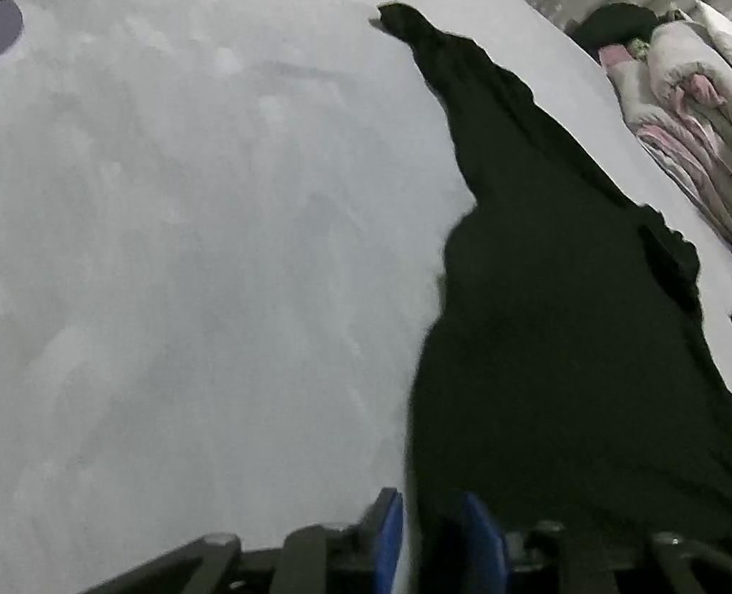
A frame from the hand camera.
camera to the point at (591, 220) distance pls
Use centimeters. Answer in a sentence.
The point at (591, 220) has a depth from the camera of 42.8cm.
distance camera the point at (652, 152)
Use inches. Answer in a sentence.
The distance from the camera to the point at (652, 152) is 38.2in.
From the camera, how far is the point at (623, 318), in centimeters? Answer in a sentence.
Seen from the camera, the point at (623, 318) lies at a depth of 34.8cm.
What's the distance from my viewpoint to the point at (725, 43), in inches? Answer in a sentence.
In camera coordinates, the point at (725, 43) has a depth of 38.6in.
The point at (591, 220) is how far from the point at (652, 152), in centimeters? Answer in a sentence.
A straight line from the point at (652, 152) to the point at (591, 220) would be 71.7cm long.
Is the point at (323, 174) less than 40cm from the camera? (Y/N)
Y
